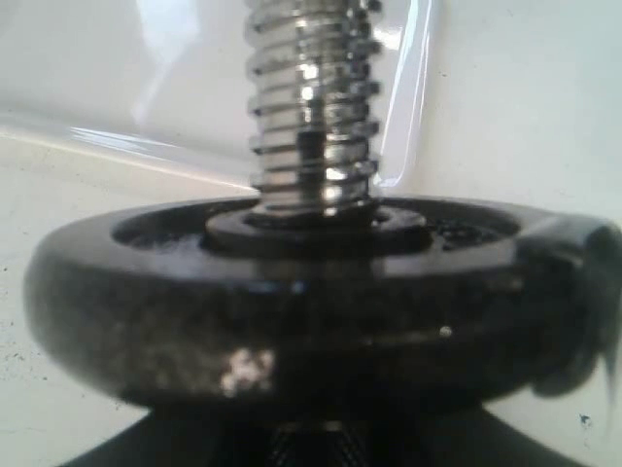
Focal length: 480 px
Query: Find the real distance, not the image one, between the spot at pixel (598, 92) and the spot at pixel (14, 340). Answer in cm. A rough figure will do. Leave out the unit.
Result: 33
Query: Which is at less depth: the spot at pixel (14, 340) or the spot at pixel (215, 132)?
Result: spot at pixel (14, 340)
Query: Distance of the spot at pixel (215, 132) relative to the spot at pixel (173, 46) in cm? A rough figure will do. Leave out the unit.
Result: 7
Query: What is the depth value of the spot at pixel (213, 185) in cm? A rough figure will do. Leave out the unit.
Result: 25
